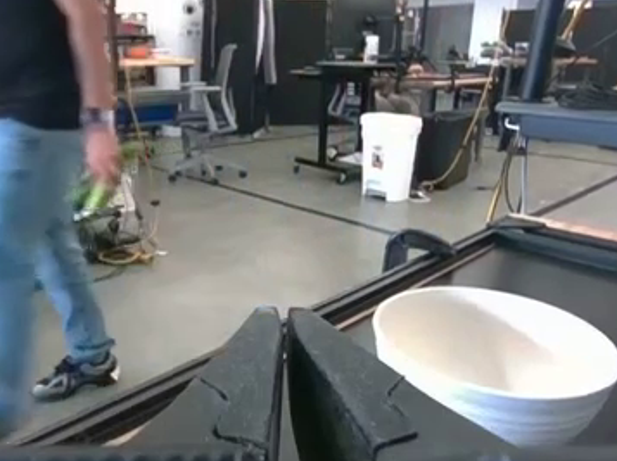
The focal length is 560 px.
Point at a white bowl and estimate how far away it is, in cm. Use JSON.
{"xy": [495, 351], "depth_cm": 41.3}
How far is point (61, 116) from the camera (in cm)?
138.4
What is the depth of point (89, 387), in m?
1.88
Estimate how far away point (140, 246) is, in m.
3.17
